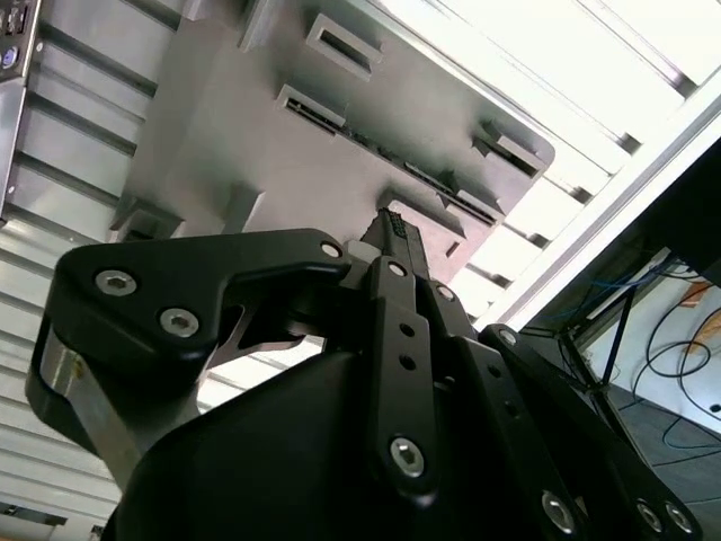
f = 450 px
[request] Estimate the distance between the camera and the point at (251, 37). Answer in centimetres.
[reply] 19.6 cm.
[request] Estimate the distance between the camera and the point at (690, 386). Answer in centimetres.
[reply] 145.2 cm.
[request] Estimate the distance between the camera and the point at (296, 312). Answer in centimetres.
[reply] 11.6 cm.
[request] Estimate the distance between the camera and the point at (358, 187). Answer in centimetres.
[reply] 27.5 cm.
[request] Estimate the distance between the camera and the point at (92, 391). Answer in centimetres.
[reply] 7.4 cm.
[request] Estimate the distance between the camera and the point at (228, 227). Answer in centimetres.
[reply] 28.3 cm.
[request] what is distance of the point at (599, 289) to the camera
Answer in centimetres.
[reply] 123.5 cm.
[request] how far apart the point at (358, 187) and the point at (92, 391)
Answer in centimetres.
[reply] 21.8 cm.
